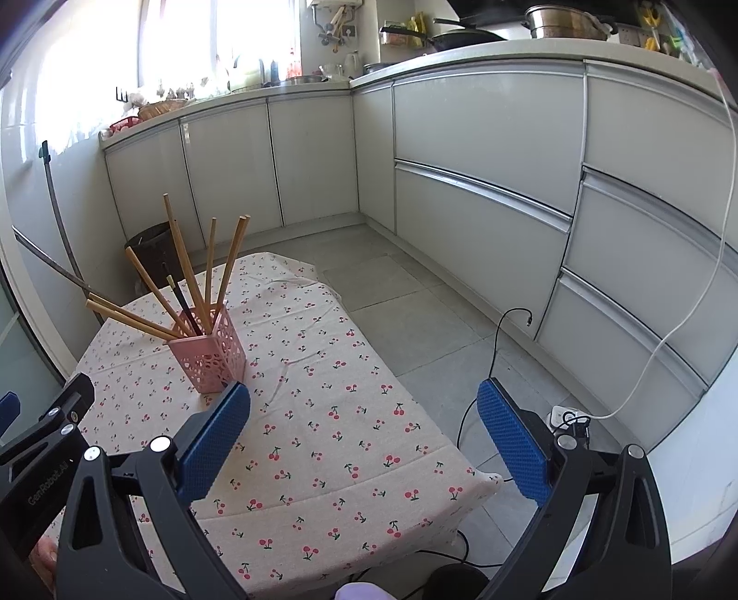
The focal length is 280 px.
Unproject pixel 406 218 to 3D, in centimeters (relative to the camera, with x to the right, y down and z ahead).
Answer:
(16.2, -33.5, 105.8)

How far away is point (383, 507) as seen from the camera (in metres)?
0.224

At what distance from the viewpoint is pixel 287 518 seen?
213mm

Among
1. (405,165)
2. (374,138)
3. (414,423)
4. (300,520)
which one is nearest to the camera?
(300,520)

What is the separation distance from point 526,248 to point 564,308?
164mm

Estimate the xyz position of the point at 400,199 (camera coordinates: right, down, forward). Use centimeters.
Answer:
(14.1, -41.1, 104.4)

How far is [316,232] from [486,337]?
39.90 inches

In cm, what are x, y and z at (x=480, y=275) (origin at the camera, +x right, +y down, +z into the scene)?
(33.3, -8.6, 76.3)

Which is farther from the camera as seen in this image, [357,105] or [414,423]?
[357,105]

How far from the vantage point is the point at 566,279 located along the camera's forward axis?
1.613 feet

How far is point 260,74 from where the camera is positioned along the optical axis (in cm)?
113.3

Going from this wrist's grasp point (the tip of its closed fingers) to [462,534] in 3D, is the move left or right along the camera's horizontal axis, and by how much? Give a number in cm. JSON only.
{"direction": "right", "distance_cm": 17.6}

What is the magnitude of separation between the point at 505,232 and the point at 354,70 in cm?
148.1

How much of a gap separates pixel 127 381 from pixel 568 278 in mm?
867

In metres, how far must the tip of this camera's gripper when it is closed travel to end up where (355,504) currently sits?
0.185

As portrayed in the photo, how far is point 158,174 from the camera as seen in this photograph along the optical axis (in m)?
0.914

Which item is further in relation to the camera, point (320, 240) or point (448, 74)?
point (320, 240)

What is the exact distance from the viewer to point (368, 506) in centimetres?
22.5

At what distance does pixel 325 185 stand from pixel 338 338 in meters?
1.103

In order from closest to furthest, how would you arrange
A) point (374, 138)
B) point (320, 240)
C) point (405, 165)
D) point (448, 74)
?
1. point (448, 74)
2. point (405, 165)
3. point (374, 138)
4. point (320, 240)

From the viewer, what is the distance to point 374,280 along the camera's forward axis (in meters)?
1.056

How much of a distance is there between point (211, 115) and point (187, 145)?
16.6 cm

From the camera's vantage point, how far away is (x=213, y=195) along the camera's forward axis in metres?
1.098

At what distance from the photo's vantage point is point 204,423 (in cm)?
7.6

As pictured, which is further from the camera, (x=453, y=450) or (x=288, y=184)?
(x=288, y=184)

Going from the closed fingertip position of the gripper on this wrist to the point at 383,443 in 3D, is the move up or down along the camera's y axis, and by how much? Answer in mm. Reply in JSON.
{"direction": "down", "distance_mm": 113}

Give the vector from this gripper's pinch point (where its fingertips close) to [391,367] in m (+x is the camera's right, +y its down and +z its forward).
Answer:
(0.070, 0.122, 0.588)
